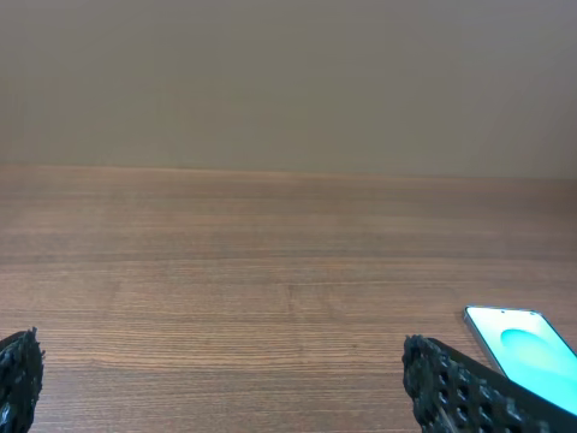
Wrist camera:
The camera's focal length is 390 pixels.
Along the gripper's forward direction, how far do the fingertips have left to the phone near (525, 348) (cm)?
Estimated 17.0 centimeters.
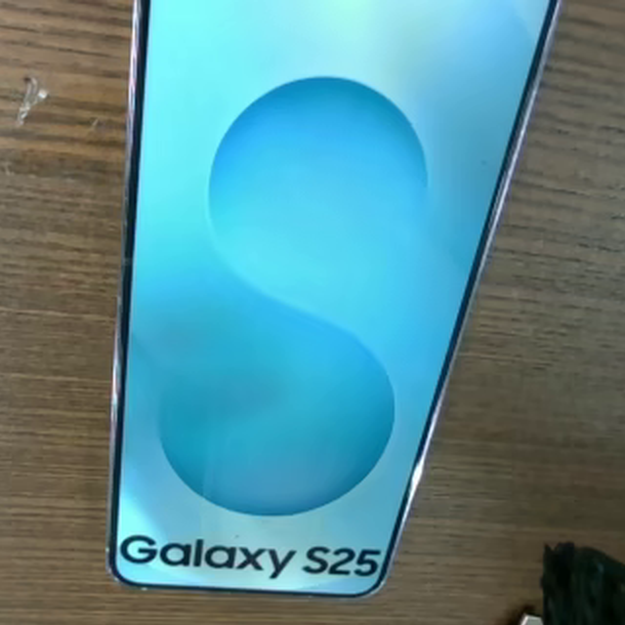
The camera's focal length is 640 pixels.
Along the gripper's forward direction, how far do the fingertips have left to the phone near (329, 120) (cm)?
Estimated 4.8 centimeters.
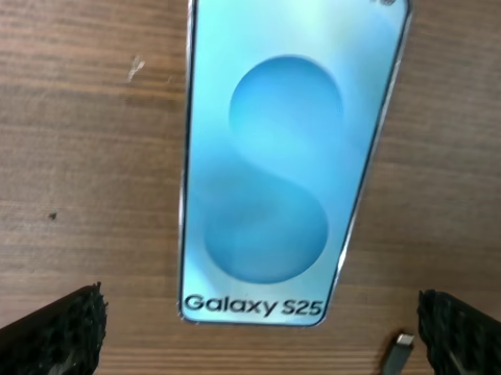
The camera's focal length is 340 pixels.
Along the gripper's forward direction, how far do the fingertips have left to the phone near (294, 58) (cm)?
Estimated 5.0 centimeters.
